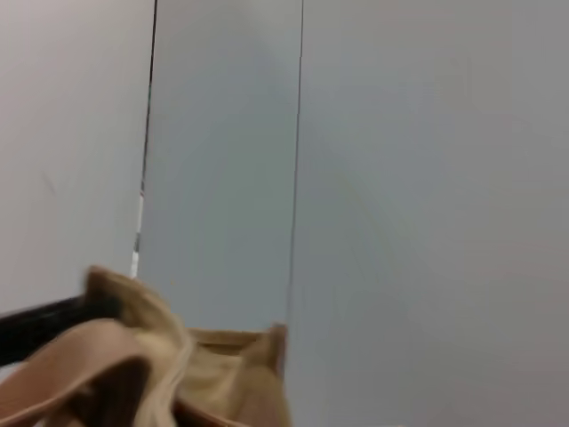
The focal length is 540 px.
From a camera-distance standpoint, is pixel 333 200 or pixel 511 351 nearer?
pixel 511 351

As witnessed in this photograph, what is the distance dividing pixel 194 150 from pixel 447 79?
19.11 inches

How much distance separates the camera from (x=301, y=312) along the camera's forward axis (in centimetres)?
68.7

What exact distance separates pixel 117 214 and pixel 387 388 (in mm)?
596

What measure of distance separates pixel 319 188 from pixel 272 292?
0.160 meters

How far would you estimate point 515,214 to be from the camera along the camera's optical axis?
19.22 inches

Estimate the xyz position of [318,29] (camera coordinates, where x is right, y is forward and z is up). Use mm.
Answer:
(36, 694, 237)

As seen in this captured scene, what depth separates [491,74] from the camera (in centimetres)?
49.4

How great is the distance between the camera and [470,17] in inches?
20.09

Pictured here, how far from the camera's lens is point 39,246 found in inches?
34.59

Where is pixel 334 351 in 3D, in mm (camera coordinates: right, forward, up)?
(52, 636, -162)

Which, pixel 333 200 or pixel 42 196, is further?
pixel 42 196

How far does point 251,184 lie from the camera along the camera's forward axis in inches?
30.91

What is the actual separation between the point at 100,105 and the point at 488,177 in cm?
70.9

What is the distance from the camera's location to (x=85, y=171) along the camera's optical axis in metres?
0.932

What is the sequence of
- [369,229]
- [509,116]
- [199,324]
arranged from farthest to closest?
[199,324], [369,229], [509,116]

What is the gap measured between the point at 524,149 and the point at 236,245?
0.446 metres

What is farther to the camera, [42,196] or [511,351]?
[42,196]

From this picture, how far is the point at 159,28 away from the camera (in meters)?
1.007

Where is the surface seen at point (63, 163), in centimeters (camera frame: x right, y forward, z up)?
(-38.0, 90.9, 8.6)

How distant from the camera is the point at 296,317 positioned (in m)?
0.692

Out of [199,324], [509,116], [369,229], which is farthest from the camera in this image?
[199,324]

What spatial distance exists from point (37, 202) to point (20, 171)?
56 mm
